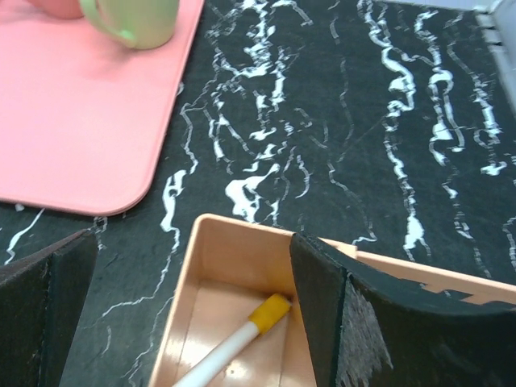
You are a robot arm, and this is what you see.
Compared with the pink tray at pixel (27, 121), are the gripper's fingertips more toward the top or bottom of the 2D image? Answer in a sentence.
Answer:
The gripper's fingertips are nearer the bottom of the 2D image than the pink tray at pixel (27, 121).
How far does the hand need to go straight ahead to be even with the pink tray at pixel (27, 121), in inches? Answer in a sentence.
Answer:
Along the tool axis, the pink tray sits beyond the tool tip by 6.0in.
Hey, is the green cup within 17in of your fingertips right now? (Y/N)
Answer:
Y
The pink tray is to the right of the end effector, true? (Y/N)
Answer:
N
